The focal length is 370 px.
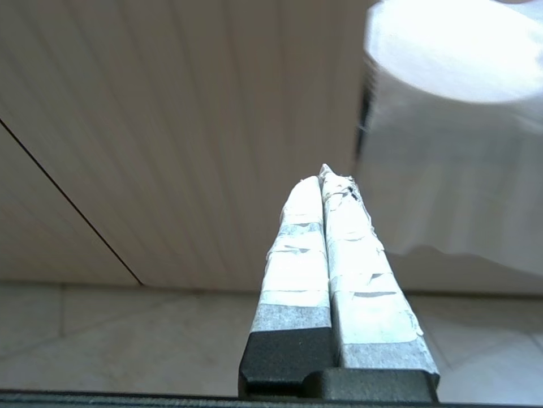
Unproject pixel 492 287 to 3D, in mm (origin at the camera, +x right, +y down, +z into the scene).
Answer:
(435, 165, 687)

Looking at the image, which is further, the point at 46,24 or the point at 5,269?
the point at 5,269

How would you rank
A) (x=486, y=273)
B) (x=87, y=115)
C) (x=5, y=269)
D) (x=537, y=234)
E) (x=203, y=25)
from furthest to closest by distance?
(x=5, y=269)
(x=486, y=273)
(x=537, y=234)
(x=87, y=115)
(x=203, y=25)

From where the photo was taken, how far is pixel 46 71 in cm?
37.9

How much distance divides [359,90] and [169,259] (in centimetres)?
48.6

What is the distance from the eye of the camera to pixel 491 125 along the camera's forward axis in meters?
0.397

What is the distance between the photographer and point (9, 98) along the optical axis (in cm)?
41.4

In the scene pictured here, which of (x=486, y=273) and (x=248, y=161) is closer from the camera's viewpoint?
(x=248, y=161)

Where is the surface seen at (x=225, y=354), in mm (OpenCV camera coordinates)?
(-91, 304, 738)

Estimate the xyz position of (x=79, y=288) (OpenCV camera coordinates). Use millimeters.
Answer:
(-447, 198, 869)

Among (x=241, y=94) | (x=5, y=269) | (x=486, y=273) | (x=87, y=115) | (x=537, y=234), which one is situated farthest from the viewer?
(x=5, y=269)

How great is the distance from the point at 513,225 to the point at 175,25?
507 millimetres

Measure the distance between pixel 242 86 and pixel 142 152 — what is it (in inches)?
6.68

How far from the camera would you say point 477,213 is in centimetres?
49.6

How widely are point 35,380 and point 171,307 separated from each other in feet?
0.953

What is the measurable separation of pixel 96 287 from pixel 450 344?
784mm

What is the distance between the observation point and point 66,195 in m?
0.558

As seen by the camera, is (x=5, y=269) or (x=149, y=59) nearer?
(x=149, y=59)

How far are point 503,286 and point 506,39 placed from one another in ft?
1.517

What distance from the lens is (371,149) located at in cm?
44.1

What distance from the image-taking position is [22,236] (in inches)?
26.26

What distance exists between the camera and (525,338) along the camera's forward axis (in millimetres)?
681

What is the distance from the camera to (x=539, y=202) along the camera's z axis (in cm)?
46.2
